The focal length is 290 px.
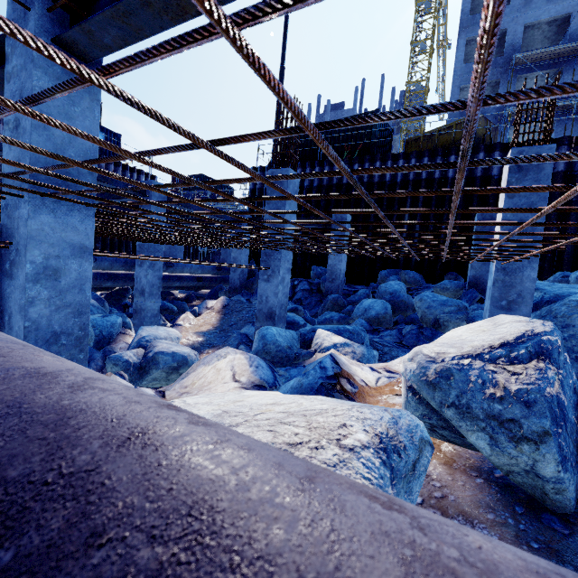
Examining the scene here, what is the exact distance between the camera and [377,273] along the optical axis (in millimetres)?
13352

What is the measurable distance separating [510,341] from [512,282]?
13.7 ft

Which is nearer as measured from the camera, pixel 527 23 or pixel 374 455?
pixel 374 455

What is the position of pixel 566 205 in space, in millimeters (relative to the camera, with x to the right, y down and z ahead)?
(9985, -3004, 10391)

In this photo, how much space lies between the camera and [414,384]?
1.79 metres

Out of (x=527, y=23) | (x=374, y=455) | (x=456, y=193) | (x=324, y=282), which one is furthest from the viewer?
(x=527, y=23)

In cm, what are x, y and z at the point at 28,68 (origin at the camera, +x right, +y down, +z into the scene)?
(-245, -208, 272)

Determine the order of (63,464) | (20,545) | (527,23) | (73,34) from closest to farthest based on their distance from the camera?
(20,545), (63,464), (73,34), (527,23)

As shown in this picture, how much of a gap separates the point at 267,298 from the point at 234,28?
688cm

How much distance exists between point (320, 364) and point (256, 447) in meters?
2.50

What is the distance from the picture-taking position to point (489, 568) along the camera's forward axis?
339mm

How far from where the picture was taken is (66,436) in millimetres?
507

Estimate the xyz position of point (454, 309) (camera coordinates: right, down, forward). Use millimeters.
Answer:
(4234, 519, 7383)

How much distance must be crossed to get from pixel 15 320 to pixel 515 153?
7519 millimetres

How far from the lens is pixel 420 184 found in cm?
1252

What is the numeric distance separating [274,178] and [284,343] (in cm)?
387

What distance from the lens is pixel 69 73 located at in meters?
2.93

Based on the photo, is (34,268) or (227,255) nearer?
(34,268)

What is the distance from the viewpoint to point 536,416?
142 cm

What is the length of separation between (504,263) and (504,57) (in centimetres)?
3009

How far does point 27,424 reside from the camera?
539 millimetres

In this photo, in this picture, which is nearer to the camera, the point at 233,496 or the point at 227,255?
the point at 233,496

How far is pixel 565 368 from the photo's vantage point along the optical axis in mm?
1769
